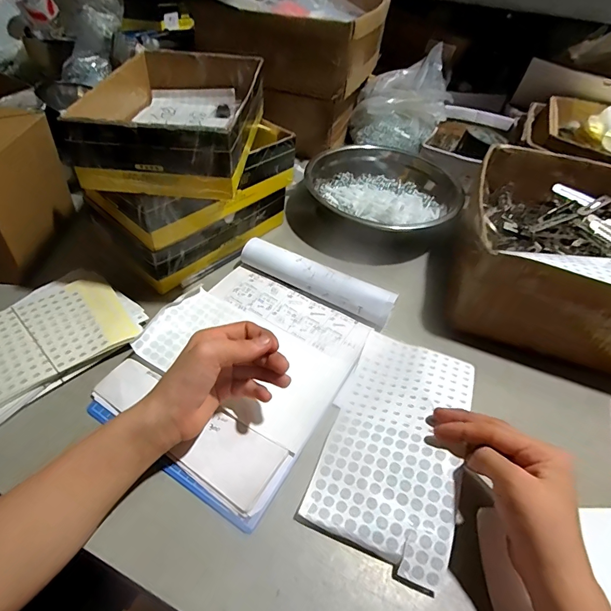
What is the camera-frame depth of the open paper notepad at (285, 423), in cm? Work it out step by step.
Edge pixels: (309, 259), (170, 477)
True size across the line of sight ≈ 30.5 cm
Size in pixels = √((309 − 170)² + (477 − 259)²) = 259 px
Focal length ≈ 400 px
Distance from the camera = focal length × true size ÷ size in pixels = 400 × 30.5 ÷ 259 = 47.1 cm
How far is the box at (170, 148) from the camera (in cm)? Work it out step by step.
Edge pixels: (59, 119), (261, 119)
True size across the line of sight ≈ 24.5 cm
Size in pixels = 261 − 59 = 202 px
Distance from the camera = focal length × true size ÷ size in pixels = 400 × 24.5 ÷ 202 = 48.5 cm
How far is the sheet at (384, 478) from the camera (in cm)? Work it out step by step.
Edge pixels: (472, 365), (401, 580)
True size across the line of sight ≈ 23.2 cm
Size in pixels = √((472 − 401)² + (580 − 365)²) = 226 px
Distance from the camera = focal length × true size ÷ size in pixels = 400 × 23.2 ÷ 226 = 41.1 cm
